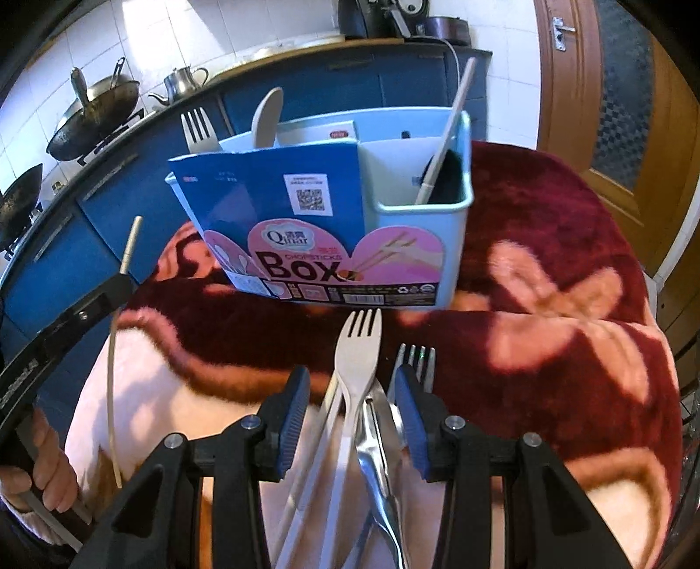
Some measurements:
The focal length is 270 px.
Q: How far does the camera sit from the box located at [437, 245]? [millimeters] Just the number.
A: 132
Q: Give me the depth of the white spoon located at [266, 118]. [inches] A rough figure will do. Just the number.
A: 5
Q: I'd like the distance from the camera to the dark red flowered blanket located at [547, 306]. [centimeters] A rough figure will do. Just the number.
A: 17
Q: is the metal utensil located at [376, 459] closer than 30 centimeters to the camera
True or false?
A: true
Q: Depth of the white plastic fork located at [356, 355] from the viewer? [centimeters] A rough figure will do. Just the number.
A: 15
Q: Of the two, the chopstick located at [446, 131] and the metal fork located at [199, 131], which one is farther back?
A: metal fork
